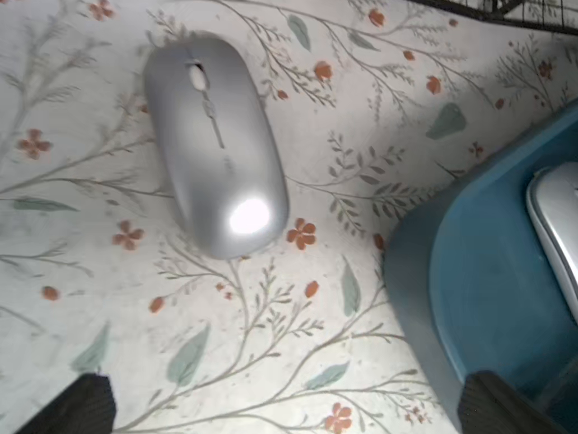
need width of the mouse at x=209, y=120
(Unit: cm) Return JSON.
Answer:
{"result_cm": 5.6}
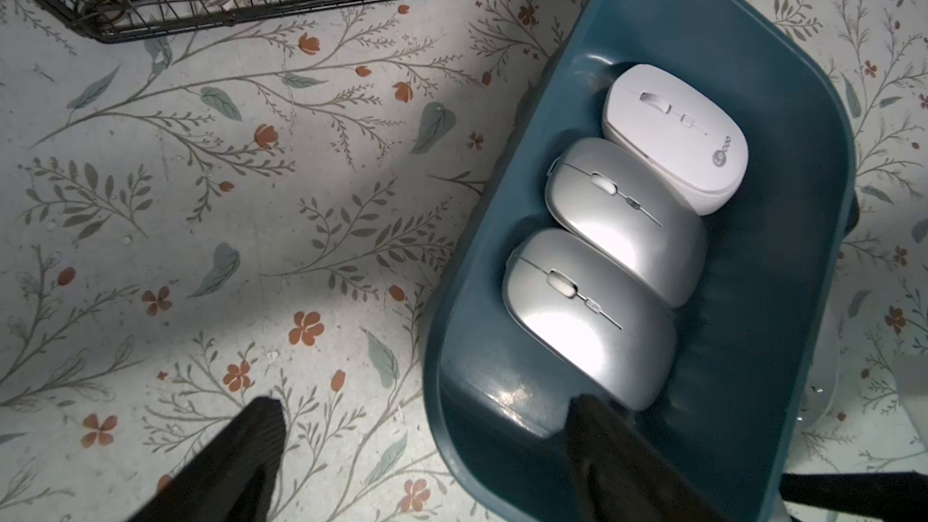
need width of the white mouse
(Unit: cm) Return JSON.
Answer:
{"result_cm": 5.4}
